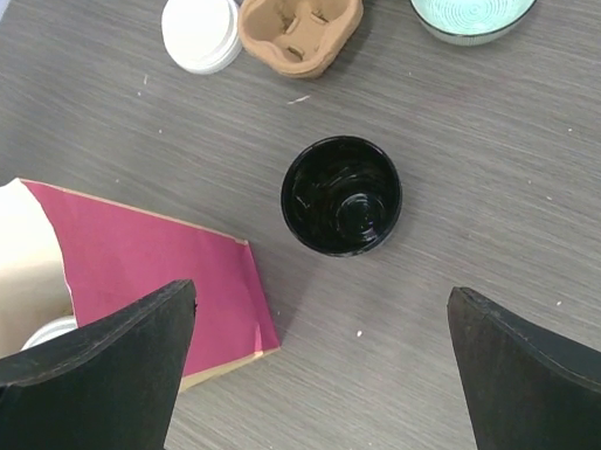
Q1. How far do the fingertips need to slide left or right to match up with the white lid at (200, 14)? A rough figure will do. Write numbers in words.
A1. Left thirteen centimetres

Q2. Does the paper bag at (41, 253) appear on the right-hand side relative to the gripper?
A2. Nope

Q3. The black cup, relative to the gripper: left side or right side?
A3. Right

